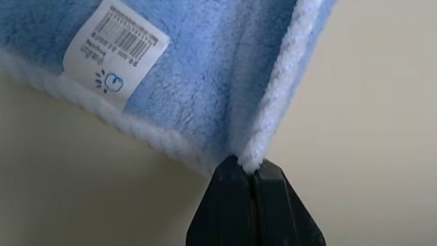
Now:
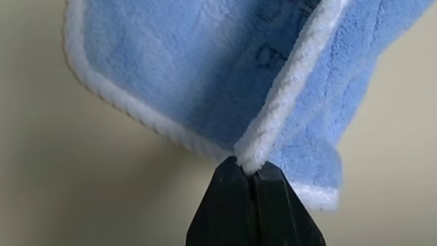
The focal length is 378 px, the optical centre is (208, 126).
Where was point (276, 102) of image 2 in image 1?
moved
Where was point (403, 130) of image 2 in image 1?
out of view
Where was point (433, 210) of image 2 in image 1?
[414, 85]
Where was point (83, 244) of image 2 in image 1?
out of view
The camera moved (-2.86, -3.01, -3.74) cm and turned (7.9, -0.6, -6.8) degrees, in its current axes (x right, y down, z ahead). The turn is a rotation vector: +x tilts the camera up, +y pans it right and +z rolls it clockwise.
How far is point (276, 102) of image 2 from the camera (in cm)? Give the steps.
Match in image 1: it moved, so can't triangulate
Depth ~ 10.4 cm
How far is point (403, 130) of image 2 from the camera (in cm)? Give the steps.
Match in image 1: out of view, so can't triangulate
Depth ~ 19.8 cm
